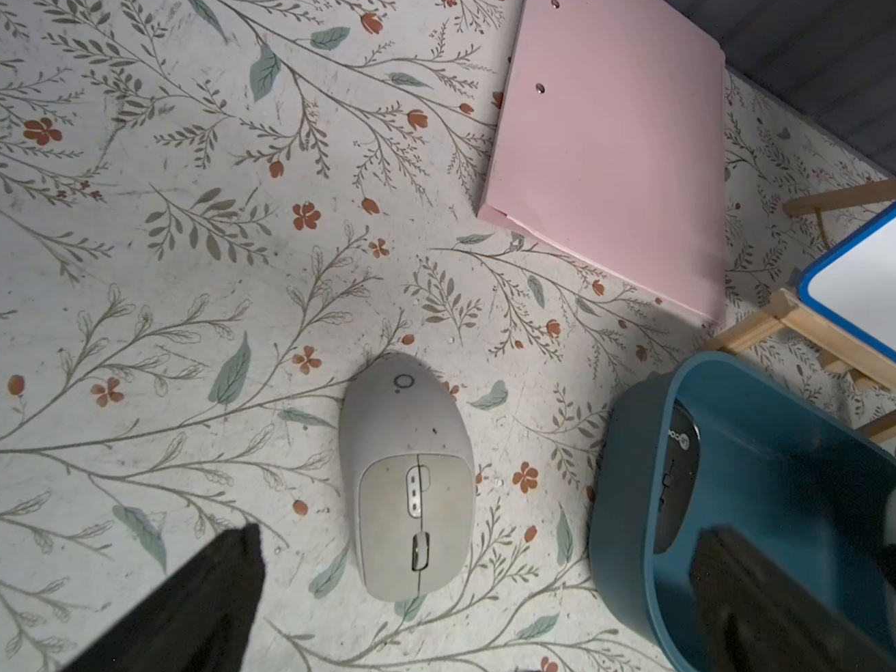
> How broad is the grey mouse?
roughly 6.3 centimeters
